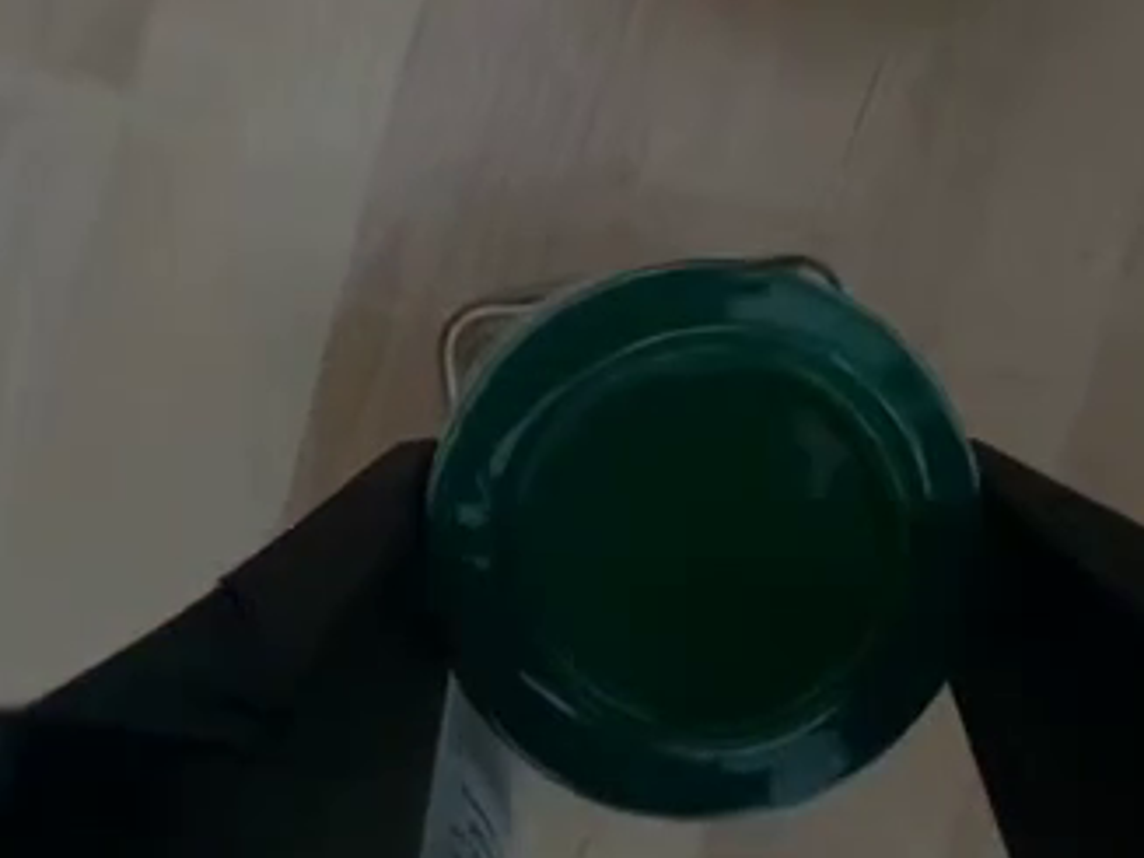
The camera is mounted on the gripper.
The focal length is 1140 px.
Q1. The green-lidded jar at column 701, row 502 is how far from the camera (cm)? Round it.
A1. About 9 centimetres.

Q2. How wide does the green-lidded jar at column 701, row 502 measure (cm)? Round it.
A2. About 4 centimetres.

